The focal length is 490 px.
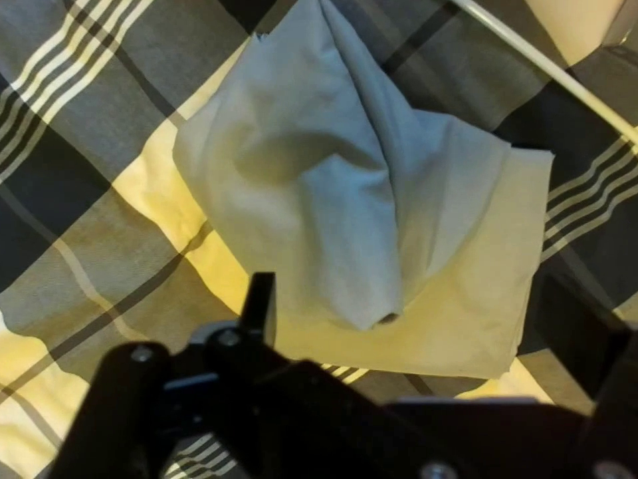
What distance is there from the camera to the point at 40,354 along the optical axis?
1.402 feet

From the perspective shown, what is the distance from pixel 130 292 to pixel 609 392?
14.72 inches

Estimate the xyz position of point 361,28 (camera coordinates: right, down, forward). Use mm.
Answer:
(28, -138, 320)

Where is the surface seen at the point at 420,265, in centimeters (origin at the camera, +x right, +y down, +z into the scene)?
(6.6, 1.7, 32.0)

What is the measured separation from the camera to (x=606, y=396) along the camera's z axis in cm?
8.9

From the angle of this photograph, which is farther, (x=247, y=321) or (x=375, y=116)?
(x=375, y=116)

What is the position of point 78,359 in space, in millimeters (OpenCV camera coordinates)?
(-211, 105, 425)

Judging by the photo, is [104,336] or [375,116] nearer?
[375,116]

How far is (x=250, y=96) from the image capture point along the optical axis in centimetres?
28.0

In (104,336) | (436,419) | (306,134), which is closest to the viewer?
(436,419)

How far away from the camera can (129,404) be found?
9.2 centimetres

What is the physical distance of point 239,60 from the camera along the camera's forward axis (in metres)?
0.29

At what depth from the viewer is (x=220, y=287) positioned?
39.1 centimetres

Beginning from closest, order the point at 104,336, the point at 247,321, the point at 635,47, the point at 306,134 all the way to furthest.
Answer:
the point at 247,321 < the point at 306,134 < the point at 635,47 < the point at 104,336

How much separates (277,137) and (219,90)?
53 millimetres

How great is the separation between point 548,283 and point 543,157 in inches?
7.91

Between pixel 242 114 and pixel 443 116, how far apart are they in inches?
5.06

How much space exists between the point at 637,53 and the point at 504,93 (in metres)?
0.08

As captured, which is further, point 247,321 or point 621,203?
point 621,203

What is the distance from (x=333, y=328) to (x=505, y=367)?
0.13 meters

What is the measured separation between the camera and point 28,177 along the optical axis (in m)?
0.38

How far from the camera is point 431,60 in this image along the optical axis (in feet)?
1.06

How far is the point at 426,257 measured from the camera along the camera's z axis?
12.63 inches
